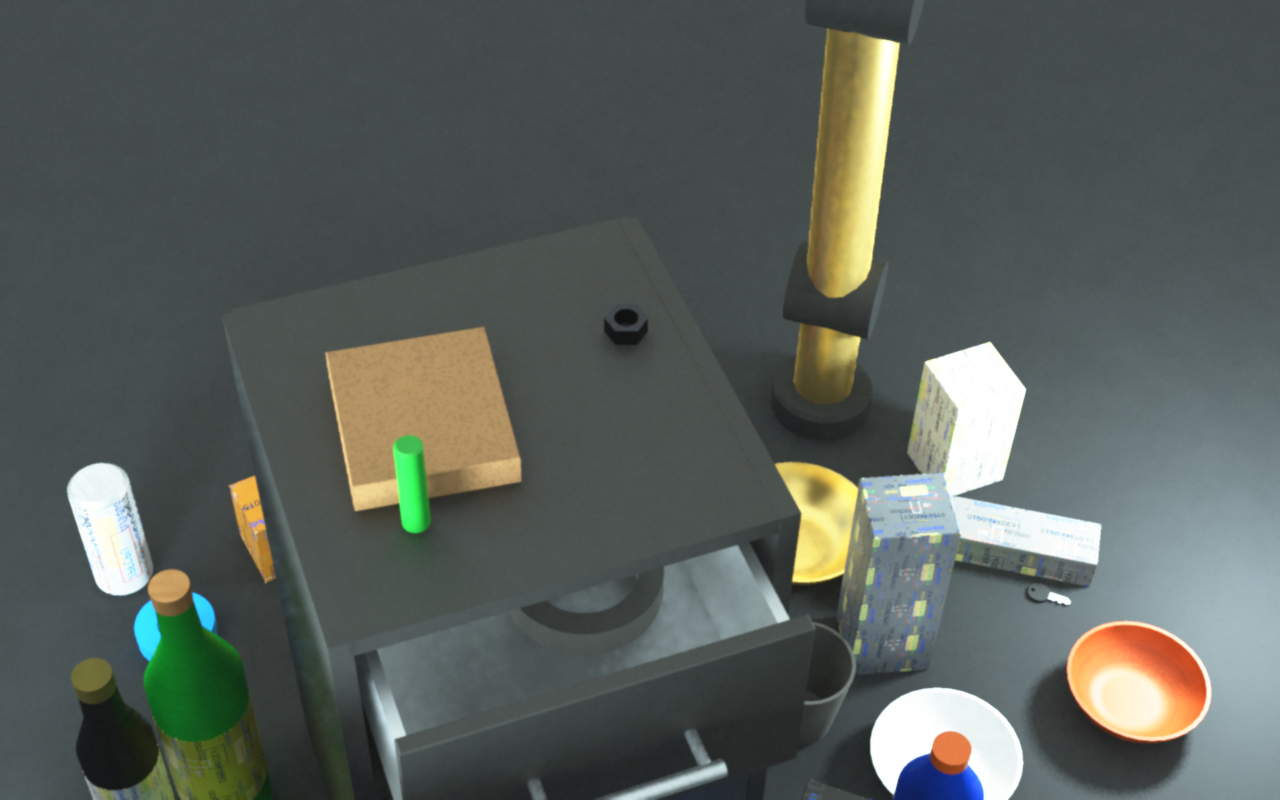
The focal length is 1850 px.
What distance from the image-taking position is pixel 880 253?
205.3 centimetres

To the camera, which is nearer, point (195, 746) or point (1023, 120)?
point (195, 746)

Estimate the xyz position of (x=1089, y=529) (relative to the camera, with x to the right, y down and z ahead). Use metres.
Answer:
(0.425, 0.122, 1.748)

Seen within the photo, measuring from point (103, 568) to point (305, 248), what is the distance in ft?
1.621

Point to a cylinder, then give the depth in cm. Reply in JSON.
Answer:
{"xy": [412, 483], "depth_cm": 109.4}

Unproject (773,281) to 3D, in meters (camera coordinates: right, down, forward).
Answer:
(0.146, -0.129, 2.020)

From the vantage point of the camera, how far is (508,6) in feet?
7.713

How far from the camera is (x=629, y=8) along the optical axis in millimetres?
2354

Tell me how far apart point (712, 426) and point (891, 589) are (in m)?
0.446

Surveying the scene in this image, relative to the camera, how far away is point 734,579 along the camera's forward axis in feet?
3.974

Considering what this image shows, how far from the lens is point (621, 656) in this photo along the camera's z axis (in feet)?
4.154

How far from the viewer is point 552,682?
1251 mm

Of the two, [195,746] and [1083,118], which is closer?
[195,746]

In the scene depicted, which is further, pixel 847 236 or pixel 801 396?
pixel 801 396

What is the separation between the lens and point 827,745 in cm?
162.3

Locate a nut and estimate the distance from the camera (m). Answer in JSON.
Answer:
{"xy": [626, 332], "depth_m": 1.233}

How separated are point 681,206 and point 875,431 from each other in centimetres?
38.8

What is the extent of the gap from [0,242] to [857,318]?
0.960 m

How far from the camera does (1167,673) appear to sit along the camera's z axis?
1.669m
